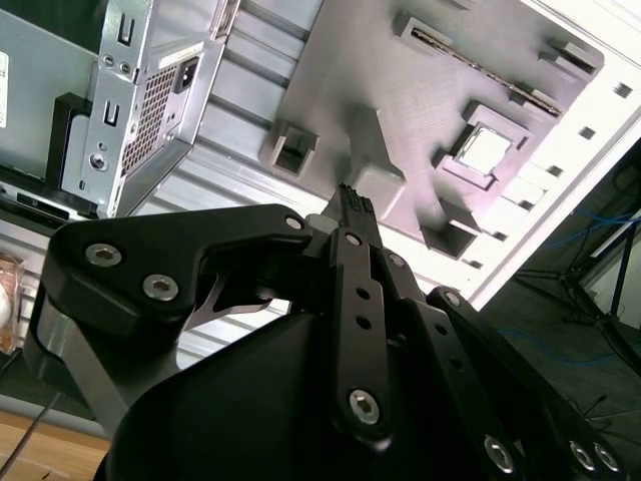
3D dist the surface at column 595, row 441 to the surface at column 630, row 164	147 cm.
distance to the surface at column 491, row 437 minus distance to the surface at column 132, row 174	-20 cm.
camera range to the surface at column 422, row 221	39 cm.
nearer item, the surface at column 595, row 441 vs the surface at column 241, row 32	The surface at column 595, row 441.
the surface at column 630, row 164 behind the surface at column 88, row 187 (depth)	101 cm.
